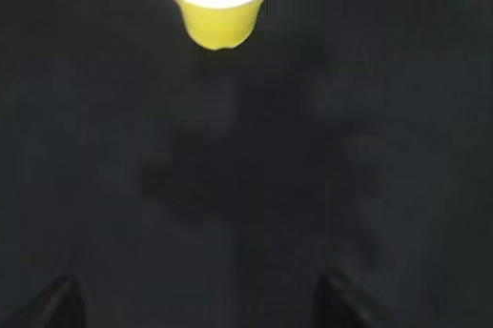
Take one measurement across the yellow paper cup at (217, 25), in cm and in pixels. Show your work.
Physical size: about 4.0 cm
Endpoints: (185, 25), (254, 25)
Apparent size = 254 - 185 = 69 px
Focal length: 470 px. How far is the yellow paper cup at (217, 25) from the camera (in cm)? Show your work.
Depth = focal length * physical size / apparent size = 470 * 4.0 / 69 = 27.2 cm
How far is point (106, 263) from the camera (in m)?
0.29
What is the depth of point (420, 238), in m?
0.28
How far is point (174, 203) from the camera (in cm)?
28.9
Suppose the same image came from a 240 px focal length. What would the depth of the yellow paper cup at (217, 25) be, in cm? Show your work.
Depth = focal length * physical size / apparent size = 240 * 4.0 / 69 = 13.9 cm
